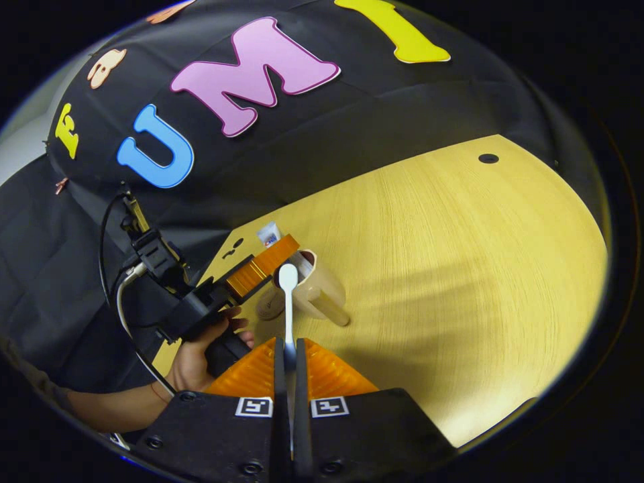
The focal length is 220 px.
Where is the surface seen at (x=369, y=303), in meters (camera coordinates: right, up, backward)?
(0.071, -0.101, -0.303)

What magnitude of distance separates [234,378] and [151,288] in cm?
115.8

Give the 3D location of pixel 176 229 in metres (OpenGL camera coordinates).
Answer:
(-0.660, 0.068, -0.838)

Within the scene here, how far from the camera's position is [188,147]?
51.3 cm

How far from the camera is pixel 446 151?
47.5cm

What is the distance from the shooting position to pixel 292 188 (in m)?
0.67

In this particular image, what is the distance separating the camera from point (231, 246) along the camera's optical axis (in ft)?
2.54

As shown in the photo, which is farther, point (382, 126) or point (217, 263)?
point (217, 263)

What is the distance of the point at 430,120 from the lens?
1.361 ft

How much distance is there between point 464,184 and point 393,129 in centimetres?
23.5

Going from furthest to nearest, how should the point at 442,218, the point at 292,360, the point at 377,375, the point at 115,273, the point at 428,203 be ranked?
the point at 115,273, the point at 428,203, the point at 442,218, the point at 377,375, the point at 292,360

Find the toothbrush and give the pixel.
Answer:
(288, 294)

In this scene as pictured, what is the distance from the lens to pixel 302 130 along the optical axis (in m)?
0.49

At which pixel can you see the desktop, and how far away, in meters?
(461, 268), 0.257 meters

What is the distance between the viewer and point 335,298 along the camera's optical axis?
0.995 ft

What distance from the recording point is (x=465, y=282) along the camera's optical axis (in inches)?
9.41

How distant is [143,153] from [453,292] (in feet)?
3.01

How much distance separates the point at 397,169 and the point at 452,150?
0.18 m

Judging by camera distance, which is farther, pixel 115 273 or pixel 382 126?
pixel 115 273
